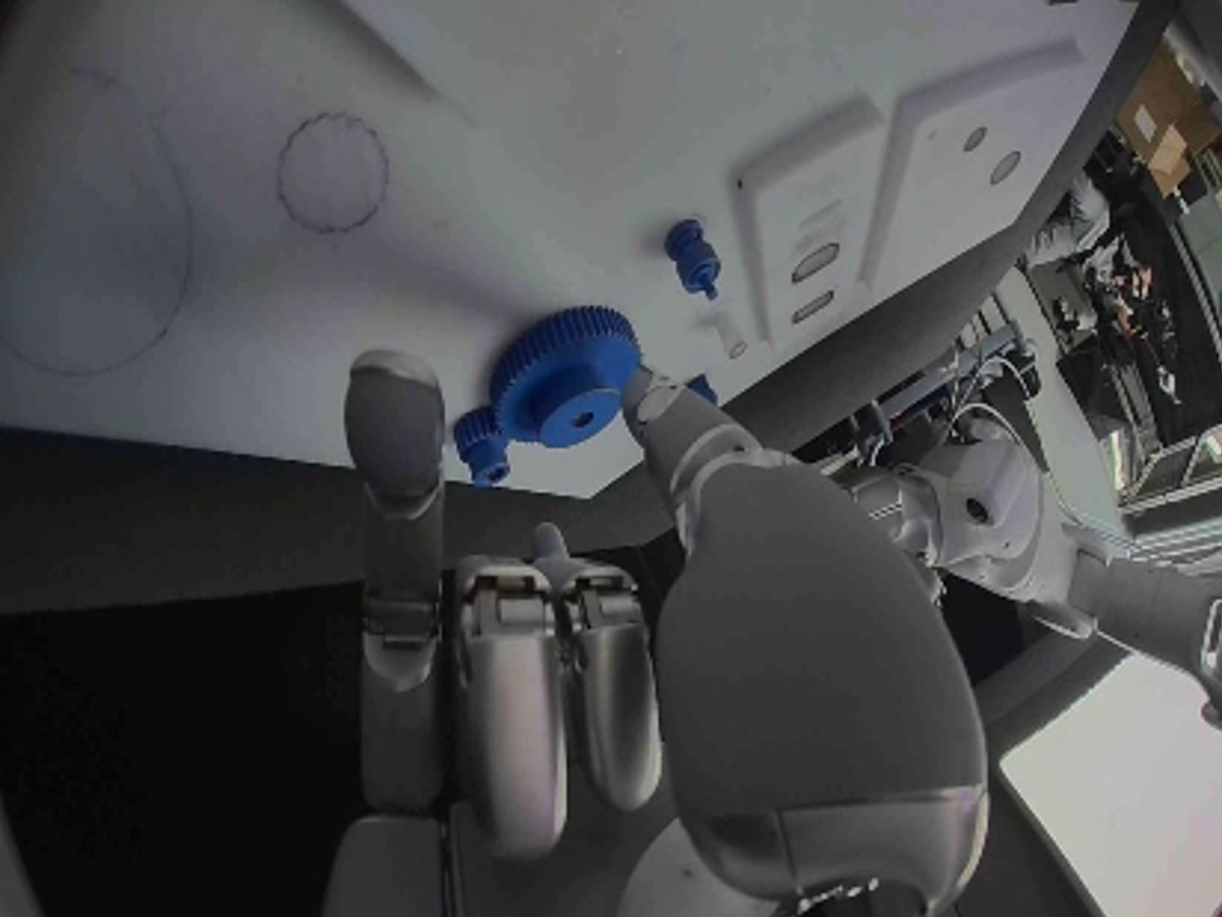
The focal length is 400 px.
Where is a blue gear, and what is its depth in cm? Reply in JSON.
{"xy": [562, 378], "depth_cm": 13.7}
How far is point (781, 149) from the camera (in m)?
0.101
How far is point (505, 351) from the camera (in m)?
0.130
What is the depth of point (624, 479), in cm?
34.6
